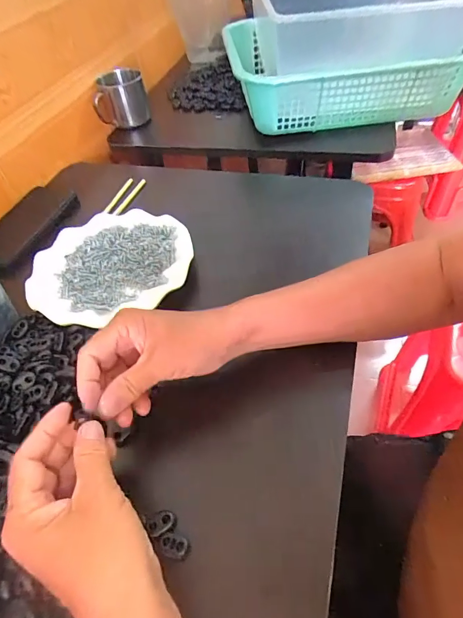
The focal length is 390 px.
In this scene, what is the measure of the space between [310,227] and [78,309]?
320 millimetres

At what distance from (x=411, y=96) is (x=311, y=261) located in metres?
0.314

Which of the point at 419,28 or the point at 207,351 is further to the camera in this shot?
the point at 419,28

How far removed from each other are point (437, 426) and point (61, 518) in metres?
0.703

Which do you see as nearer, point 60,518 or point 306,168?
point 60,518

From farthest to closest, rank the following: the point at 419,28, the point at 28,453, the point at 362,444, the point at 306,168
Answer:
the point at 419,28 > the point at 306,168 > the point at 362,444 > the point at 28,453

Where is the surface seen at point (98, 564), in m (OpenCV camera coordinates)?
(-0.071, 0.136, 0.207)

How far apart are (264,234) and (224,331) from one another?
27.2 cm

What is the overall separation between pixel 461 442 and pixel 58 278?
449mm

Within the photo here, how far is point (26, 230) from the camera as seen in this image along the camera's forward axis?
62.4 cm

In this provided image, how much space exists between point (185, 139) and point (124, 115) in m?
0.121

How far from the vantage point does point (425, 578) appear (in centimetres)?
31.2

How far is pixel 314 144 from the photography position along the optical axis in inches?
24.32

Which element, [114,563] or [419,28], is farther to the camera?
[419,28]

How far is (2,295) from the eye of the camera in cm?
40.7

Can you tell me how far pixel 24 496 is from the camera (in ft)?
0.749

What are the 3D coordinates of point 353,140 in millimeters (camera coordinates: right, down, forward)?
(196, -272, 630)

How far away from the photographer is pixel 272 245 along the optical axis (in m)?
0.542

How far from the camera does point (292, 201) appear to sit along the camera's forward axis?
0.549 m

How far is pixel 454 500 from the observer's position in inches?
12.27

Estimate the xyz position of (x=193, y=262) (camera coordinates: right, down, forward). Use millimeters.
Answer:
(-44, -53, 446)

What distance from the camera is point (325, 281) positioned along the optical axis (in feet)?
1.130

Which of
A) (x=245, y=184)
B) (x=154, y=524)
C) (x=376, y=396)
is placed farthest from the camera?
(x=376, y=396)
